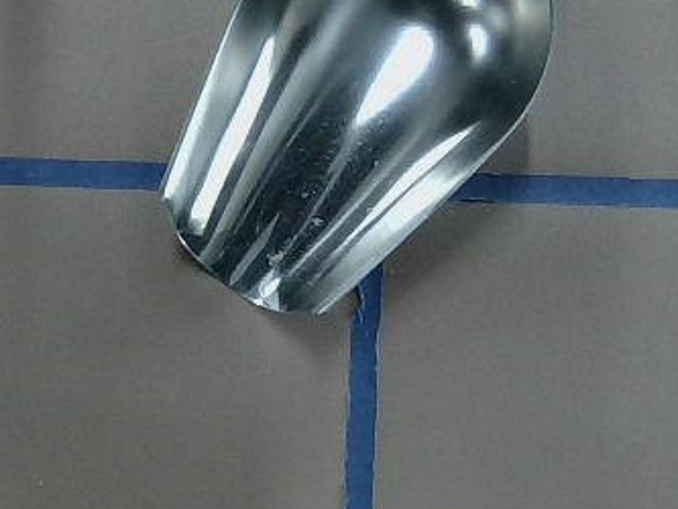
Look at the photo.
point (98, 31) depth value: 339 mm.
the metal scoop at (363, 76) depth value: 314 mm.
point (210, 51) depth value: 339 mm.
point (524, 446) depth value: 328 mm.
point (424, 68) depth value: 312 mm.
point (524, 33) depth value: 300 mm.
